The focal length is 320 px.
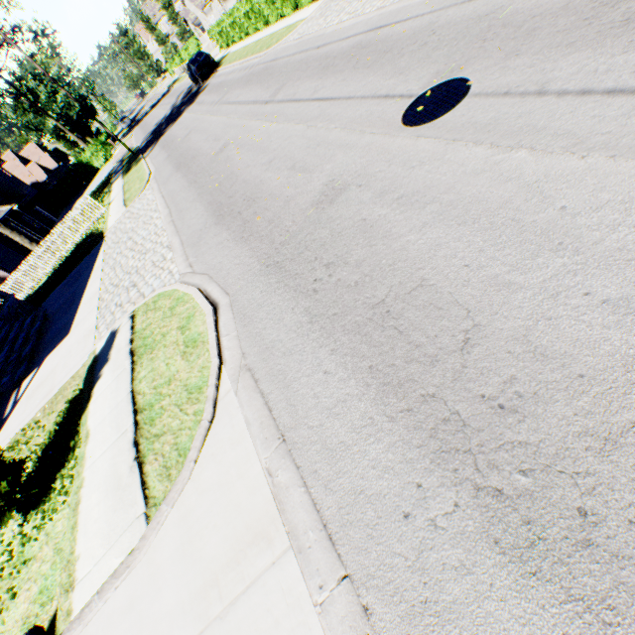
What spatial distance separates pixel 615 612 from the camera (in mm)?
1707

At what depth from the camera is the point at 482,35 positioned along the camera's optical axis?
5605mm

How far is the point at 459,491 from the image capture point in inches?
92.9

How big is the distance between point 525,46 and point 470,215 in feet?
11.1

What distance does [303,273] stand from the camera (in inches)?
192

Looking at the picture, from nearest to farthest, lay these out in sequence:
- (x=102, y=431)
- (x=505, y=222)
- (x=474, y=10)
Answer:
(x=505, y=222), (x=102, y=431), (x=474, y=10)

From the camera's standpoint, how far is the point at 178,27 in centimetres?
7319

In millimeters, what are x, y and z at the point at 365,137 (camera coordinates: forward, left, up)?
(6039, -915, 3425)

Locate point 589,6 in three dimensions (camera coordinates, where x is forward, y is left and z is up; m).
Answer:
(4.42, -3.79, 4.33)

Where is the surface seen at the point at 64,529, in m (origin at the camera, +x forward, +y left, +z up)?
(4.93, 3.92, -3.29)

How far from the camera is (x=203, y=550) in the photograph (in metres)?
3.29

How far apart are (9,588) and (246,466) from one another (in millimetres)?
4822

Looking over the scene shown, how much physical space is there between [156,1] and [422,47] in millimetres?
97996

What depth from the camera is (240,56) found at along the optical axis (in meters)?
21.5

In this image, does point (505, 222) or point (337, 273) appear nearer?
point (505, 222)

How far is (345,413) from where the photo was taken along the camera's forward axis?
3.23 m

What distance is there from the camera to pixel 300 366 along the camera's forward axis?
391 cm

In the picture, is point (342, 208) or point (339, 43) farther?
point (339, 43)

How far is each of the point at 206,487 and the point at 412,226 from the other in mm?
4050

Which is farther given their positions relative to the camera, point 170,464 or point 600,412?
point 170,464

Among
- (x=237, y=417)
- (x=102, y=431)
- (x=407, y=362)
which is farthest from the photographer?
(x=102, y=431)

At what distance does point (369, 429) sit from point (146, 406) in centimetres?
404

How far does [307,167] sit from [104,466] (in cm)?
664
